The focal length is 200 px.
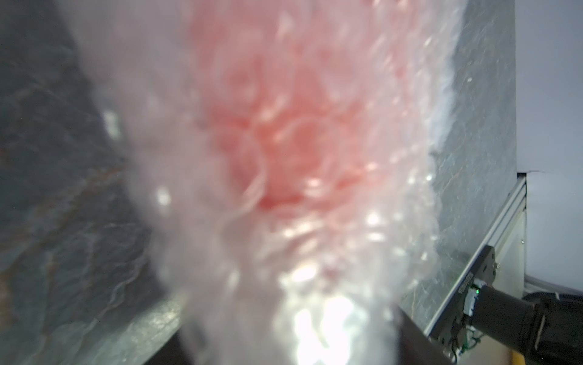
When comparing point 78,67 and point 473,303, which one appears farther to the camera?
point 473,303

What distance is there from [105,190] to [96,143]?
0.02 m

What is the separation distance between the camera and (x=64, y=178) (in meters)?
0.08

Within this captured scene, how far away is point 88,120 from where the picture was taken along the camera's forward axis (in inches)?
3.29

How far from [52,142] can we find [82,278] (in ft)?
0.17

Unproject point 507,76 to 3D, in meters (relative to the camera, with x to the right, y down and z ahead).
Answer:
(0.346, -0.155, 0.328)

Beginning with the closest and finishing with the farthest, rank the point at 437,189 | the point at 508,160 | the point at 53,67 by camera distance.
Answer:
1. the point at 53,67
2. the point at 437,189
3. the point at 508,160

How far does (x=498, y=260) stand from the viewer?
38.2 centimetres

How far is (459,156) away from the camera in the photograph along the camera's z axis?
0.851 feet

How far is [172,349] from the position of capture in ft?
0.20

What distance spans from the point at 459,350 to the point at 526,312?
4.19 inches

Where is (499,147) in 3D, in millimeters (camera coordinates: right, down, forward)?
(340, -49, 335)

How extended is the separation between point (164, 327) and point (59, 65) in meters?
0.12

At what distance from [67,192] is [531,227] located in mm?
769

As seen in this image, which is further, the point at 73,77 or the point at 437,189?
the point at 437,189

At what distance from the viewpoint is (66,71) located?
0.08 m

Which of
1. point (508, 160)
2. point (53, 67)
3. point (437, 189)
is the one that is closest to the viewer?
point (53, 67)

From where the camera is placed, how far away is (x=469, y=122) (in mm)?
267

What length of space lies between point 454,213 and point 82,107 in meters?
0.35

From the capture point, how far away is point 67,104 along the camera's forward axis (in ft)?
0.26

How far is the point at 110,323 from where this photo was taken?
0.09 meters

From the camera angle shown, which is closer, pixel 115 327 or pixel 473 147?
pixel 115 327

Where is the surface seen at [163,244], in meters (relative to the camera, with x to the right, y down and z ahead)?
(-0.060, 0.028, 0.095)
